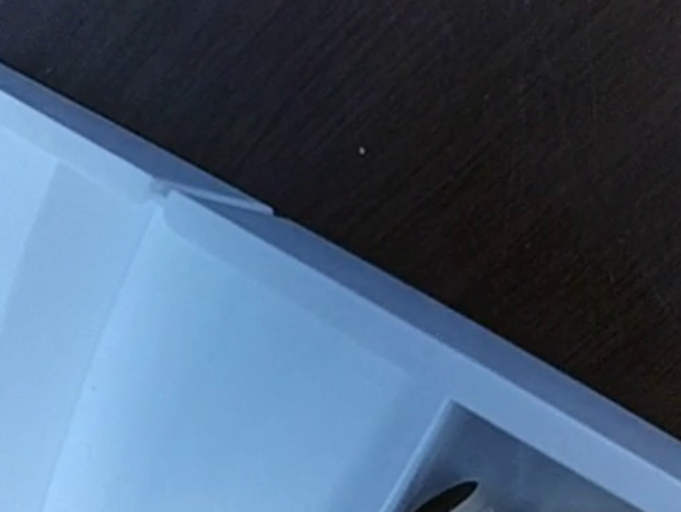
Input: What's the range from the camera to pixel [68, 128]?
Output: Pixel [68, 128] appears at a camera distance of 103 mm.
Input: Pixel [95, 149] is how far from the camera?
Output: Pixel [95, 149] has a depth from the camera of 100 mm.
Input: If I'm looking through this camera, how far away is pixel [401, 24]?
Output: As far as I can tell, pixel [401, 24] is 126 mm from the camera.
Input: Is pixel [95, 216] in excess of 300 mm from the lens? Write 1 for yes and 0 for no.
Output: 0
